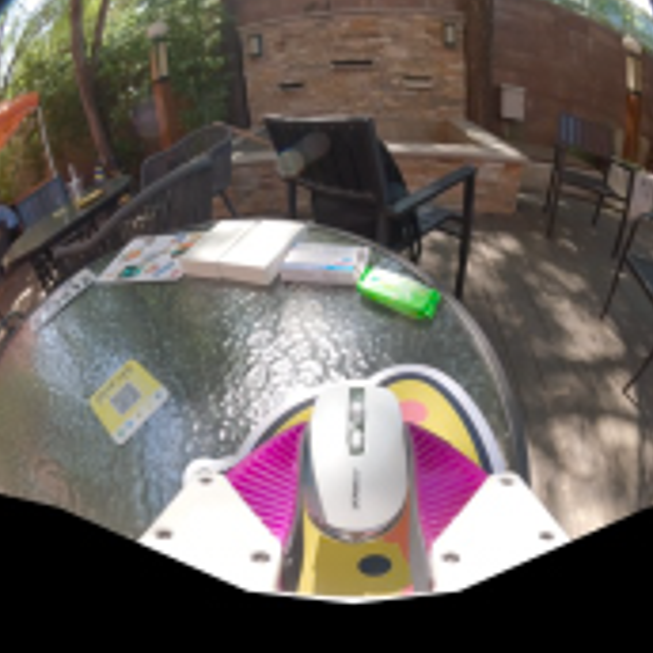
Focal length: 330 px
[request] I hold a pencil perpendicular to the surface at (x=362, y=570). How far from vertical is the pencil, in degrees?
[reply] about 1 deg
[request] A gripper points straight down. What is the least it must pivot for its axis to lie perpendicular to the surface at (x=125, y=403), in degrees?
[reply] about 0 deg
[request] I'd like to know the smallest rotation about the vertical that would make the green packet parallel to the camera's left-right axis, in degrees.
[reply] about 40 deg
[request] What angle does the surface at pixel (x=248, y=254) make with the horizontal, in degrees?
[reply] about 3 deg
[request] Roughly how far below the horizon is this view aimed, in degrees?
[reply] about 43 deg
